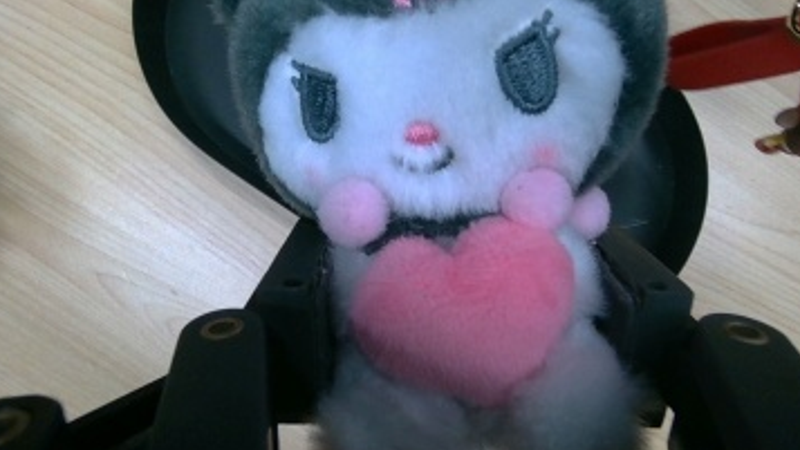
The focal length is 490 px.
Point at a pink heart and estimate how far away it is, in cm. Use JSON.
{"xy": [460, 310], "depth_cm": 7.2}
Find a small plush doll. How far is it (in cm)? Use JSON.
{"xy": [447, 79], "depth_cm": 7.1}
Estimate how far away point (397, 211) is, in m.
0.077
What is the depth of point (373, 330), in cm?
7.5
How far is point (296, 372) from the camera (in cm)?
7.7
